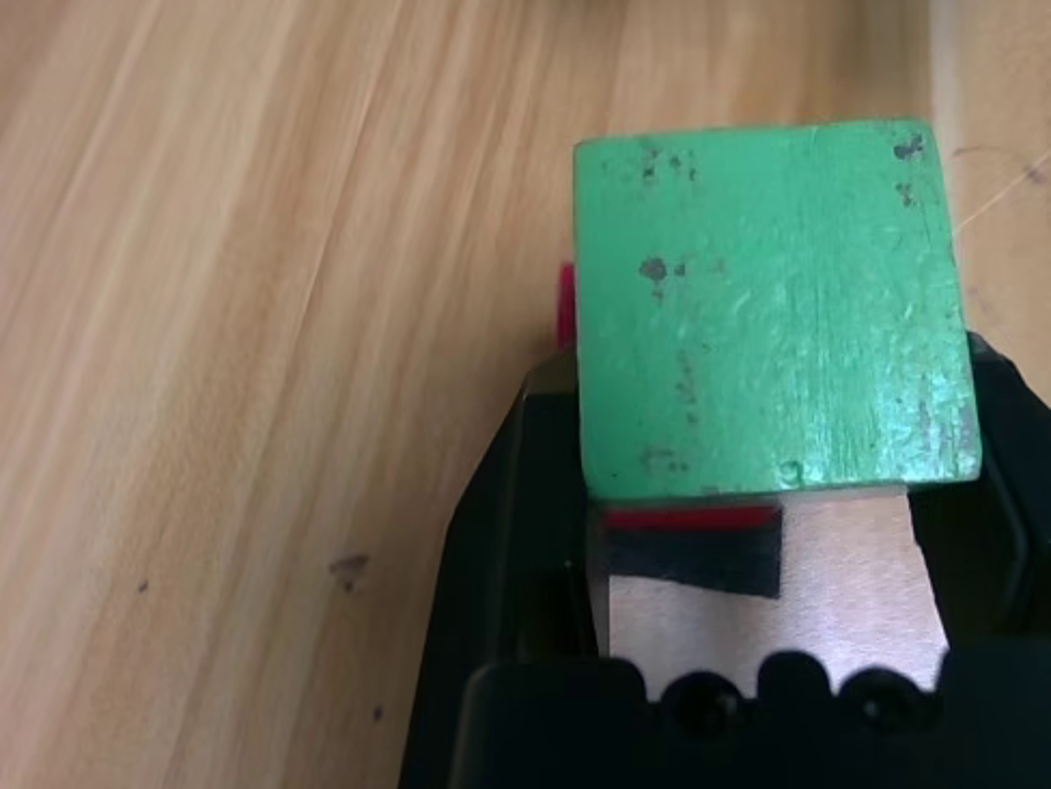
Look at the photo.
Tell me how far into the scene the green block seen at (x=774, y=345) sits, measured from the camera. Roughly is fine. About 9 cm
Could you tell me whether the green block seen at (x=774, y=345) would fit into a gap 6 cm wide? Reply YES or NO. YES
